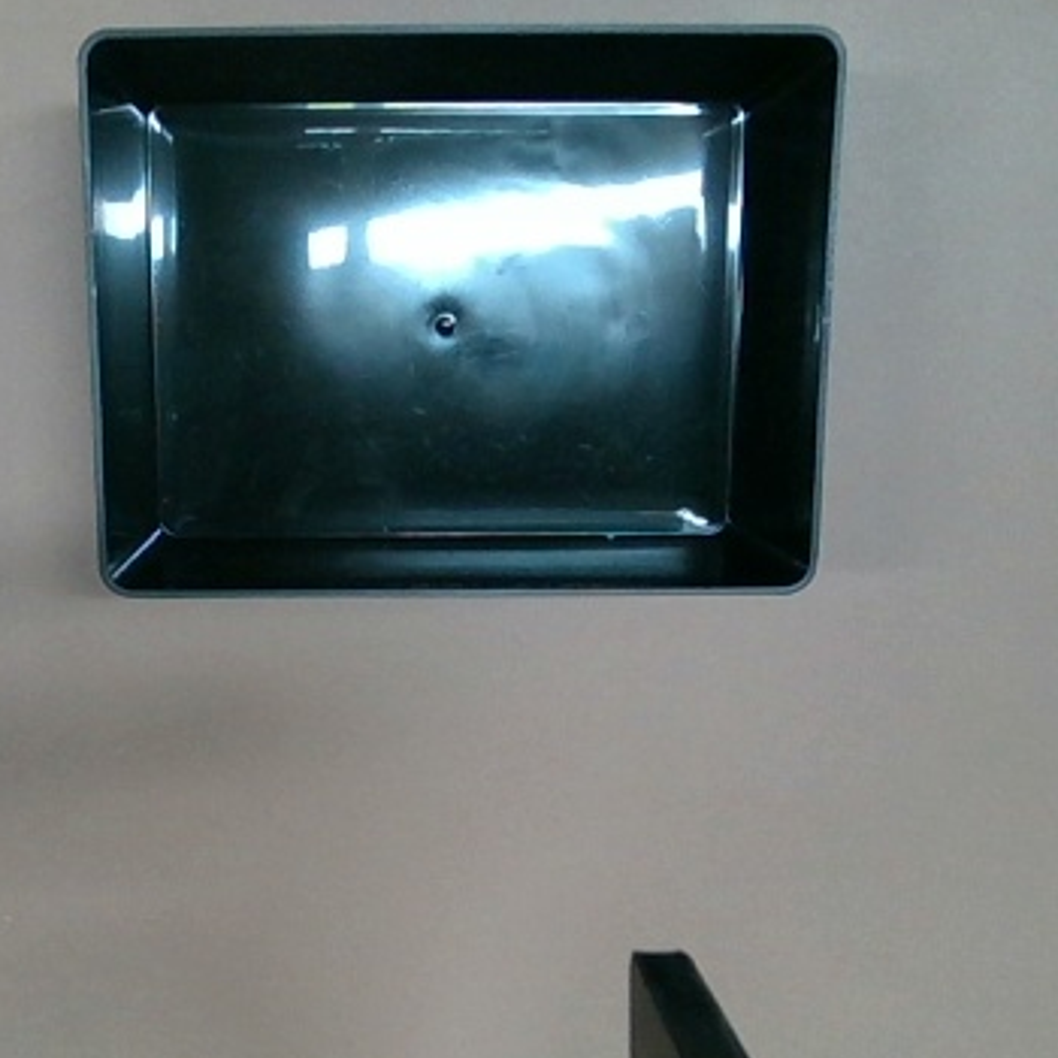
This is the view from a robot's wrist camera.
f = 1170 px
Q: Does the glossy black plastic tray measure less than 20 inches from side to side? Return JSON.
A: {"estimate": true}
